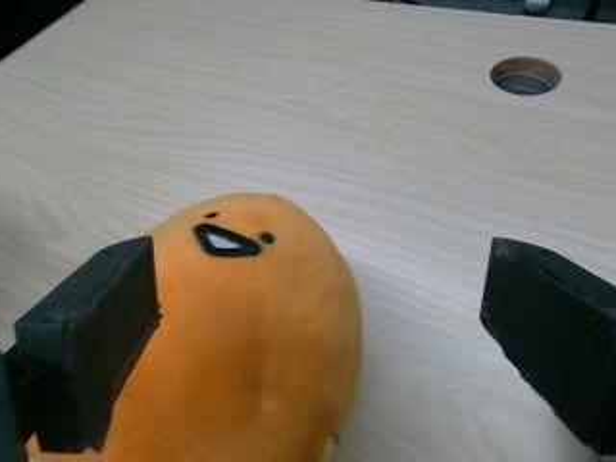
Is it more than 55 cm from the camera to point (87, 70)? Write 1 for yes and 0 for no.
0
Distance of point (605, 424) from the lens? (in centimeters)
6.9 cm
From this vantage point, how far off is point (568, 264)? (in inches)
3.3 in
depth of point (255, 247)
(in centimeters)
15.4 cm
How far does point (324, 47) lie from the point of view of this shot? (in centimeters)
39.4 cm
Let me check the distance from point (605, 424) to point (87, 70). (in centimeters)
50.4 cm
